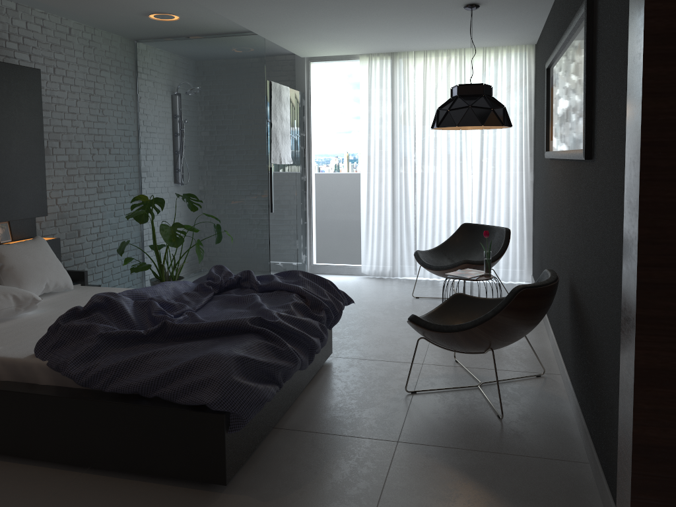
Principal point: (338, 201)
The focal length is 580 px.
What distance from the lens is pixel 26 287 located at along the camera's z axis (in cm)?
372

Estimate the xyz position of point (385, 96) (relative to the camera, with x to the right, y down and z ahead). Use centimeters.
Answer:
(53, -115, 640)

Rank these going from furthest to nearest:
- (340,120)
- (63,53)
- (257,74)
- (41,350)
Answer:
(340,120), (257,74), (63,53), (41,350)

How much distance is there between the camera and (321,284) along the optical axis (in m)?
3.63

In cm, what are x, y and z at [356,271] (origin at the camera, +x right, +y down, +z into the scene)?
(21, 81, 672)

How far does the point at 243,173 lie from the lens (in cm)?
568

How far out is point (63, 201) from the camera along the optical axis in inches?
193

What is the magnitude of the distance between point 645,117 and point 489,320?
2.21 metres

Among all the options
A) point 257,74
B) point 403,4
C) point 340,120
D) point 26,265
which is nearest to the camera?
point 26,265

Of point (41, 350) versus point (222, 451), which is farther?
point (41, 350)

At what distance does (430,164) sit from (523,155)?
966 mm

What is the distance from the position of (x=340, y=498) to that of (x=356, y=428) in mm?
602

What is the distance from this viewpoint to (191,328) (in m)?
2.75

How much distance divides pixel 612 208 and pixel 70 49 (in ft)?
14.8

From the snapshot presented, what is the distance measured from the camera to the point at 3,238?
164 inches

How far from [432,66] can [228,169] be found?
2.45 m

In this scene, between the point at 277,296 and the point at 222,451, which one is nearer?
the point at 222,451

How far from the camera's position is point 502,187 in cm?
620

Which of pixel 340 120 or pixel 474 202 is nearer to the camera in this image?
pixel 474 202

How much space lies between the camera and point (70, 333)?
2.75 m

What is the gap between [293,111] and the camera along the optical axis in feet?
20.8

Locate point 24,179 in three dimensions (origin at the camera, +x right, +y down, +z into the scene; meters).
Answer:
(-2.28, -0.16, 4.24)

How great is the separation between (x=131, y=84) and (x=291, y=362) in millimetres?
4065
